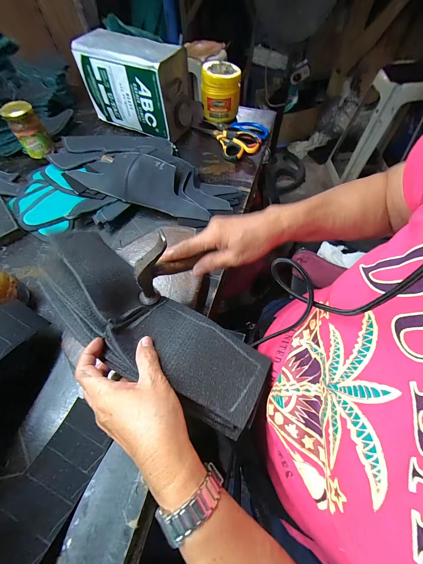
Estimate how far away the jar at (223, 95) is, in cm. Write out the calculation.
Endpoints: (222, 61), (217, 124)
True size: about 15.8 cm
Apparent size = sqrt((222 - 217)^2 + (124 - 61)^2) = 63 px
Focal length: about 240 px
Depth = focal length * true size / apparent size = 240 * 15.8 / 63 = 60.2 cm
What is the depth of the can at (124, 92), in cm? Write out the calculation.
Endpoints: (73, 56), (186, 56)
True size: about 27.2 cm
Apparent size = 186 - 73 = 113 px
Depth = focal length * true size / apparent size = 240 * 27.2 / 113 = 57.8 cm
